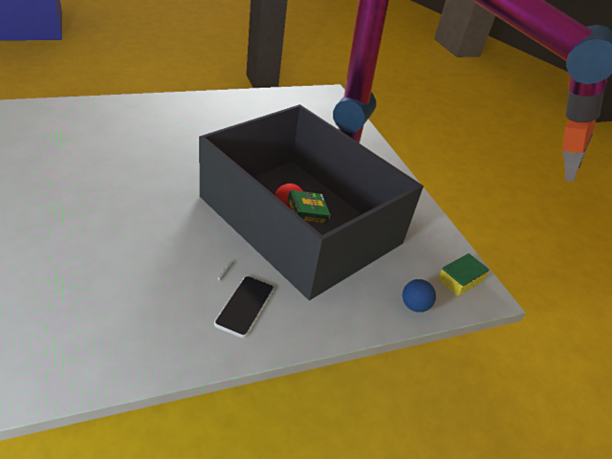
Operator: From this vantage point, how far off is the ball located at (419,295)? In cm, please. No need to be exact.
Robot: I'd say 100 cm.
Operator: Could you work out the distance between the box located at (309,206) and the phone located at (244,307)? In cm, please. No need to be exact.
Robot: Approximately 26 cm.
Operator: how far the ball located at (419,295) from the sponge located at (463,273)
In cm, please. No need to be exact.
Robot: Around 15 cm.
